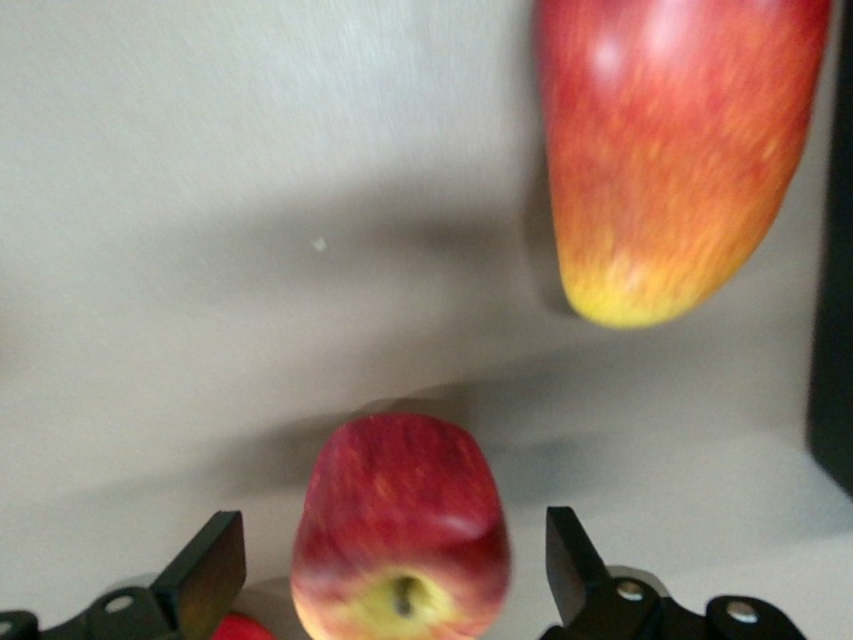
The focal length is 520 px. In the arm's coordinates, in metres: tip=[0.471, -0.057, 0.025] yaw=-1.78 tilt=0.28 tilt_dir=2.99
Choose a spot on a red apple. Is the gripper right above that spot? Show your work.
Red apple: at (400, 527)
Spot straight below the gripper: (398, 521)
Gap right in the image ≈ 0.003 m
Gap up in the image ≈ 0.021 m
Image right, in the arm's axes = (cos(yaw), sin(yaw)) = (cos(-1.78), sin(-1.78)) = (-0.208, -0.978)
Image up, in the arm's axes = (-sin(yaw), cos(yaw)) = (0.978, -0.208)
Move = gap right × image right + gap up × image up = 0.003 × (-0.208, -0.978) + 0.021 × (0.978, -0.208) = (0.020, -0.007) m
Goal = tip + move = (0.471, -0.057) + (0.020, -0.007) = (0.491, -0.064) m
Length of the move = √(0.020² + (-0.007)²) = 0.021 m
Lined up (within 0.02 m)? 0.021 ≥ 0.02, so no
